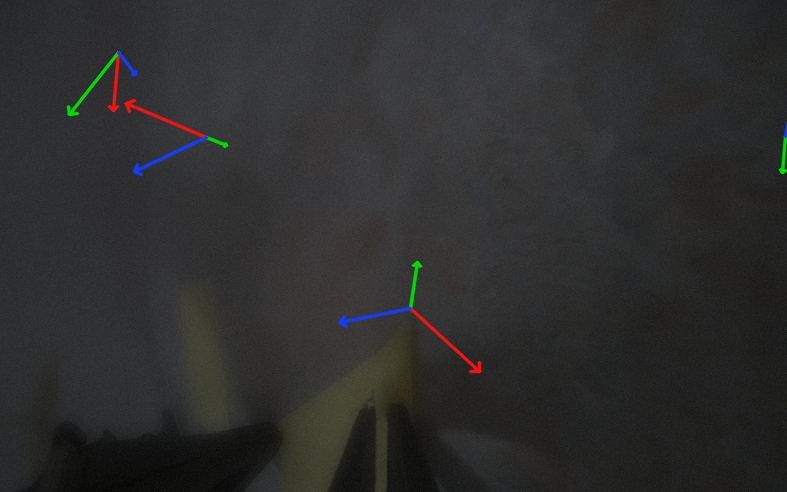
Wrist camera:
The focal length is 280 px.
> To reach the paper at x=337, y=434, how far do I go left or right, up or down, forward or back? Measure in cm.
left 2.1, down 3.7, forward 1.9
